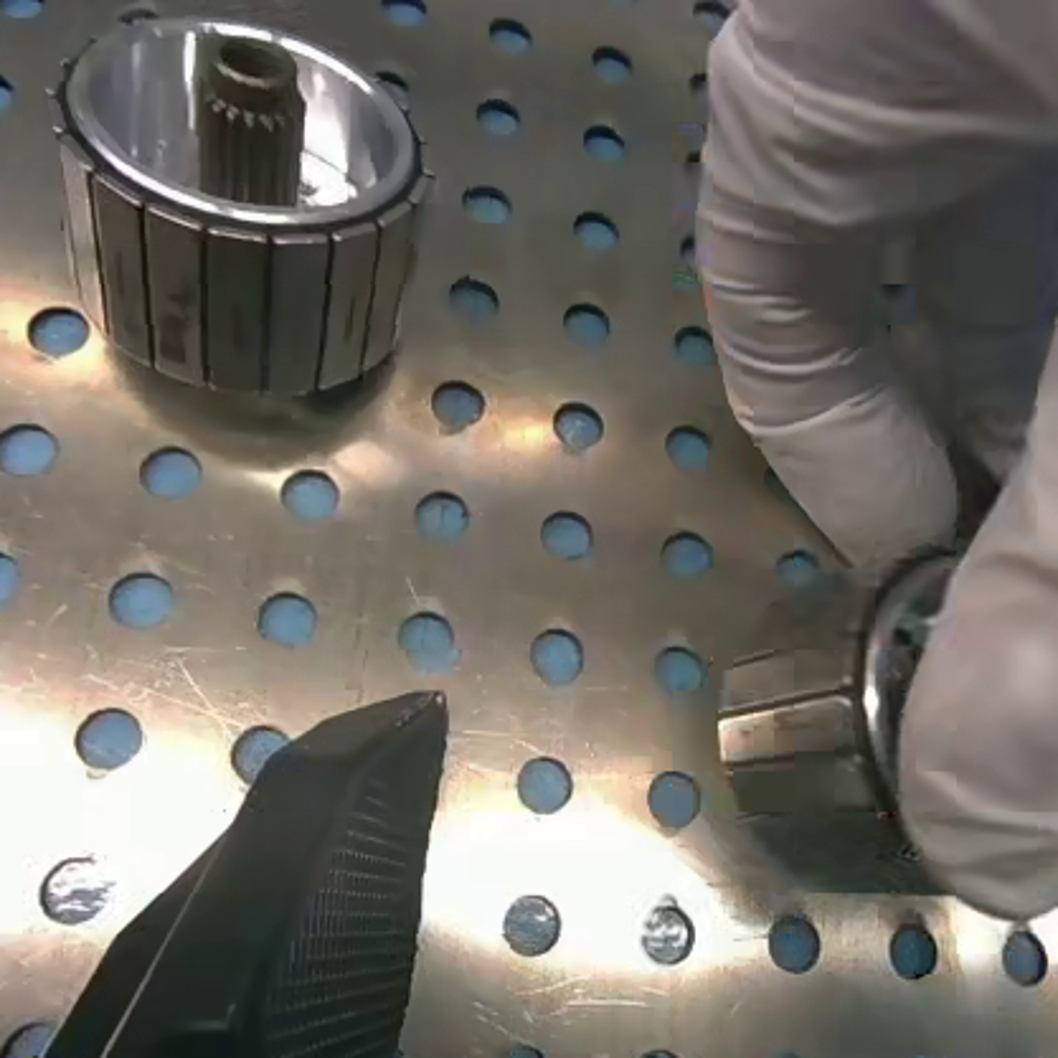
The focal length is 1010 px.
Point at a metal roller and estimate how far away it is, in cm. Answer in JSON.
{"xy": [244, 178], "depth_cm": 11.9}
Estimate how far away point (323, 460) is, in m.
0.14
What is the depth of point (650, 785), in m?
0.13
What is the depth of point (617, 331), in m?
0.16
